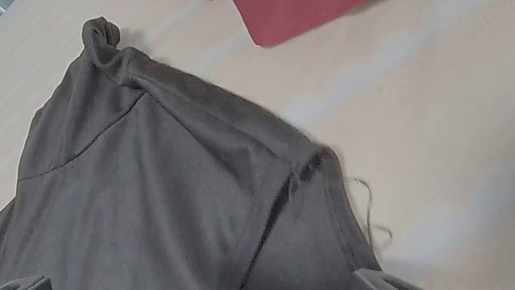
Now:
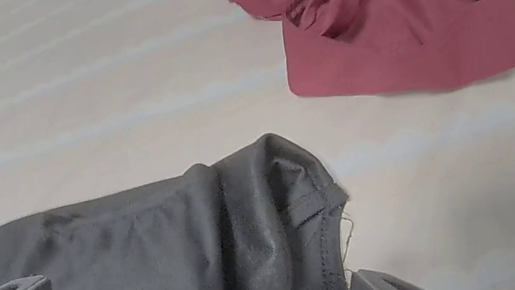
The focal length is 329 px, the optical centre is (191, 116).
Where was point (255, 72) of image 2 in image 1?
[220, 44]
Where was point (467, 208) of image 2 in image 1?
[490, 88]
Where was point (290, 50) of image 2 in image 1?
[238, 1]
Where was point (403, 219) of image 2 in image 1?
[419, 127]
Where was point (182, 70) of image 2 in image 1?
hidden
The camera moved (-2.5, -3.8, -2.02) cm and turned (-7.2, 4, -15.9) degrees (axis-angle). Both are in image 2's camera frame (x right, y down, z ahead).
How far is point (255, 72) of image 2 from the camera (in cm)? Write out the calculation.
Same point in image 1: (220, 44)
Lens distortion: small
Without the rotation = (220, 44) rotated by (7.2, -4, 15.9) degrees = (223, 8)
Shift in y = 8 - 72 = -64 px
Pixels from centre = 8 - 116 = -108 px
Depth = (focal length * move down - pixels from centre * move ahead) / shift = (329 * (-3.8) - (-108) * (-2.02)) / (-64) = (-1250.2 - 218.16) / (-64) = -1468.36 / (-64) = 22.9 cm
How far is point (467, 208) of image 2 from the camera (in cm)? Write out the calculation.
Same point in image 1: (490, 88)
Lens distortion: too large to triangulate
Depth ≈ 13.1 cm
